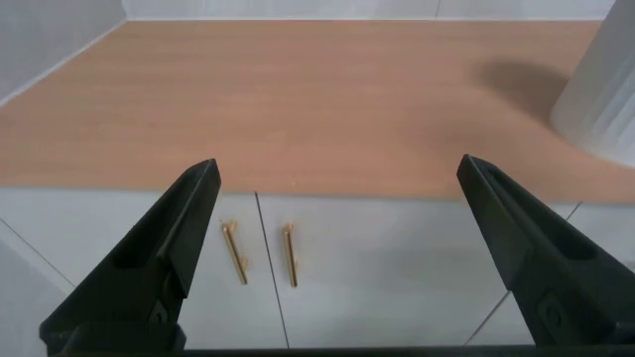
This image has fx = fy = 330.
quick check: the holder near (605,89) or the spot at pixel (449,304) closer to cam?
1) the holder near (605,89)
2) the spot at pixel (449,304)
1)
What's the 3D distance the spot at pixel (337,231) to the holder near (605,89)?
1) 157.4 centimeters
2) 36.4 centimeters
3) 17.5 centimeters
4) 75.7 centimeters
2)
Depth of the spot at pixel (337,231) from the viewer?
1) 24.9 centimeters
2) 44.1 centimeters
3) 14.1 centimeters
2)
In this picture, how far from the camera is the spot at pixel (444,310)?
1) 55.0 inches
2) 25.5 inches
2)
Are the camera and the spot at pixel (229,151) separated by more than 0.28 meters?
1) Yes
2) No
1)
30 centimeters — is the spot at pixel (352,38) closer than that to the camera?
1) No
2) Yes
1)
